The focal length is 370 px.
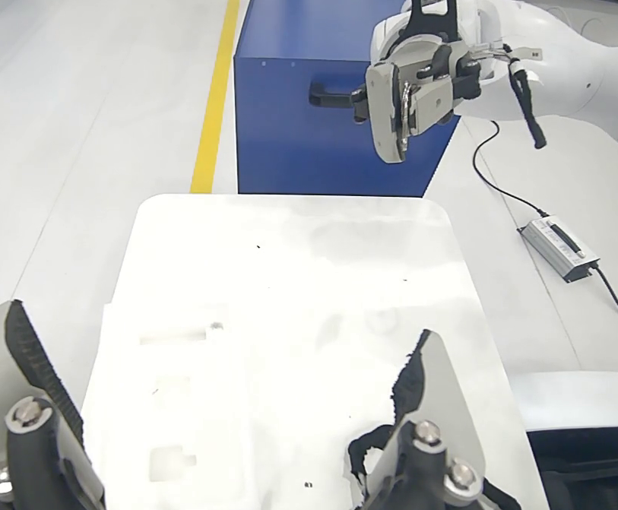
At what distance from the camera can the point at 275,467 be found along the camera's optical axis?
41.6cm

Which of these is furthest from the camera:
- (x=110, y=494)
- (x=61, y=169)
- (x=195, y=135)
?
(x=195, y=135)

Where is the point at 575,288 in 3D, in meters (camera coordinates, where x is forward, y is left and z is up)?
(1.527, -0.988, -0.130)

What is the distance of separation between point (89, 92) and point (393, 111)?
2486mm

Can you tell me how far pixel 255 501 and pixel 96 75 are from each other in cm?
269.5

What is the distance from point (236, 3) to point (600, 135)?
2667 mm

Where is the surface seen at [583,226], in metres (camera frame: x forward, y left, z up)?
(1.774, -1.157, 0.112)

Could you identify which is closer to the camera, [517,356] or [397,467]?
[397,467]

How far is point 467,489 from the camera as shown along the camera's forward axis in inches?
3.01

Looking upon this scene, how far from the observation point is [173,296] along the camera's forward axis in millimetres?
564

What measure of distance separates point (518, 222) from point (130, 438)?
1.764 m

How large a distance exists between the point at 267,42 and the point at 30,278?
3.908 ft

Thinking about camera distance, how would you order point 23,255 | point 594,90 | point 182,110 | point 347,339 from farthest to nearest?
point 182,110, point 23,255, point 347,339, point 594,90

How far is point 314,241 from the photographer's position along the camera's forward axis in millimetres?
684

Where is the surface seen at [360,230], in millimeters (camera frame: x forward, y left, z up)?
(715, -92, 43)

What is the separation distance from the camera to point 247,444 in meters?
0.391

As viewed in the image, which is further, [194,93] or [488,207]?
[194,93]

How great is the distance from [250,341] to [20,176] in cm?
175.4

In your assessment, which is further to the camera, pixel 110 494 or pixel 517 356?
pixel 517 356

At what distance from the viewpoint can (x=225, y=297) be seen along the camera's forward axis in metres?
0.579

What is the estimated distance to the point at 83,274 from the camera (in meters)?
1.261

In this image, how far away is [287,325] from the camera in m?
0.560

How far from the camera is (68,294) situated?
3.915ft
